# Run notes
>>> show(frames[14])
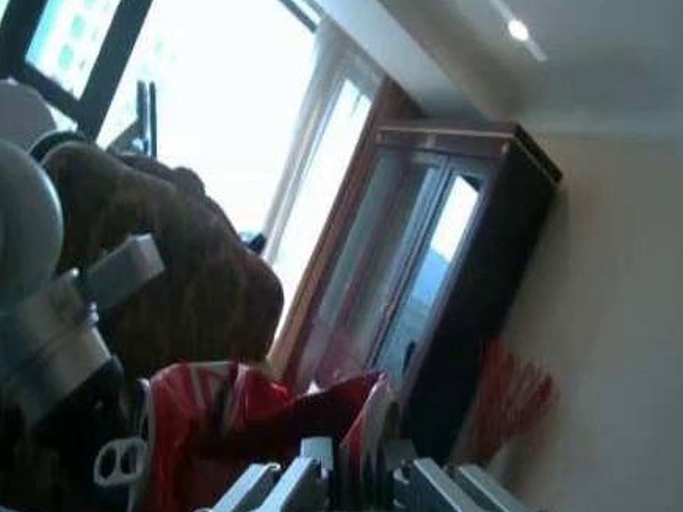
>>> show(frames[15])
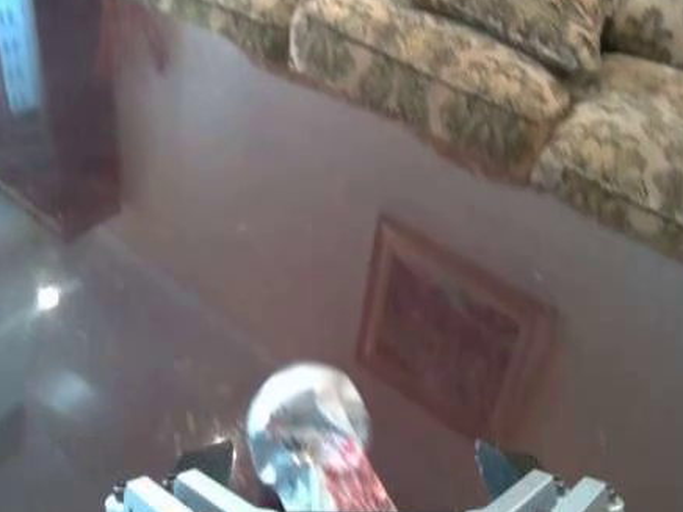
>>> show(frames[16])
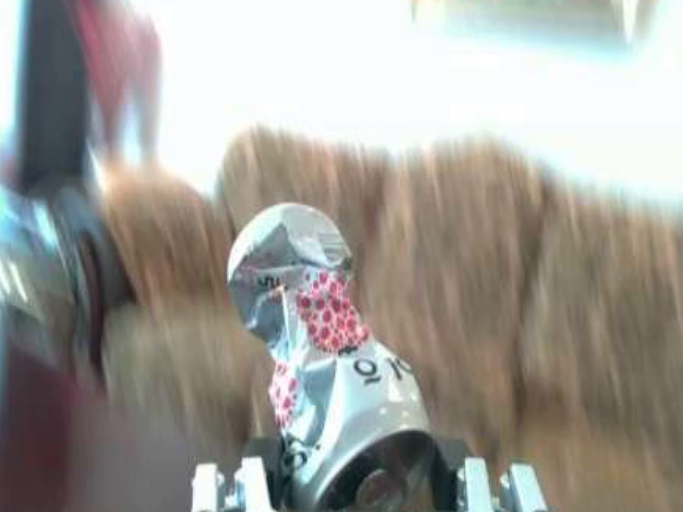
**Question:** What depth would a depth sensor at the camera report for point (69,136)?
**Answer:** I'd estimate 2.33 metres.

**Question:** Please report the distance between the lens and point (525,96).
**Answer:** The depth is 1.45 metres.

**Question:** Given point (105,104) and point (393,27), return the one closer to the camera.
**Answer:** Point (393,27) is closer.

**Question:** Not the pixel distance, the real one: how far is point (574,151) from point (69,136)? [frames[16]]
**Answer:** That's roughly 2.11 metres.

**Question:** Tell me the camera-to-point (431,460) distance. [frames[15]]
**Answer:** Depth: 0.32 metres.

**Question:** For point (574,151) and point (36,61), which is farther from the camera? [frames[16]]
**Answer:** Looks like point (36,61).

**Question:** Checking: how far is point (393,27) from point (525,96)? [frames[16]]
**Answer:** Just about 0.44 metres.

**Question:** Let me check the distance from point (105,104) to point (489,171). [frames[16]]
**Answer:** Approximately 1.53 metres.

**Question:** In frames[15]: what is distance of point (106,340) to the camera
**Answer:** 0.35 metres, roughly.

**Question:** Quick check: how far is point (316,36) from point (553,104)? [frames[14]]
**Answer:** Looks like 1.93 metres.

